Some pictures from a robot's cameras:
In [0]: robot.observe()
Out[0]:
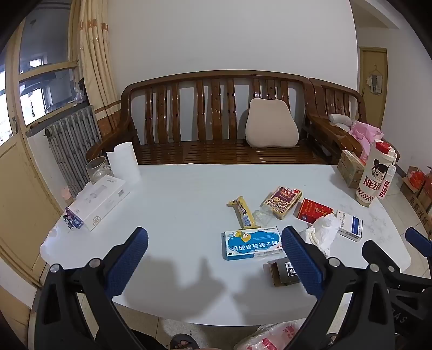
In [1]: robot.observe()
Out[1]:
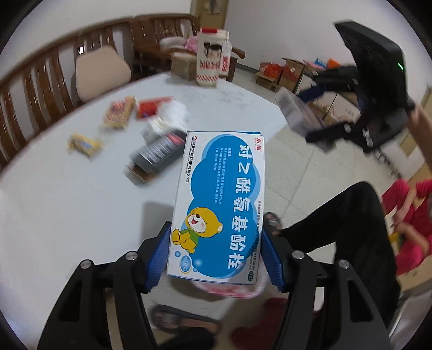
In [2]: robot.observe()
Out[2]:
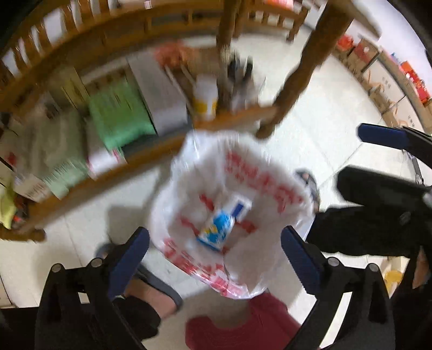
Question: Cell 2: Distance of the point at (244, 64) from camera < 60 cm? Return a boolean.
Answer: true

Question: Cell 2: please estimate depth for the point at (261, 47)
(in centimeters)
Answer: 80.5

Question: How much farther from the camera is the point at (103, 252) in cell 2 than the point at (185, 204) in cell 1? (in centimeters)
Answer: 24.1

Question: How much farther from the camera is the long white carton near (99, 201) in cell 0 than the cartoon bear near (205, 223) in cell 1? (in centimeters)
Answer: 27.5

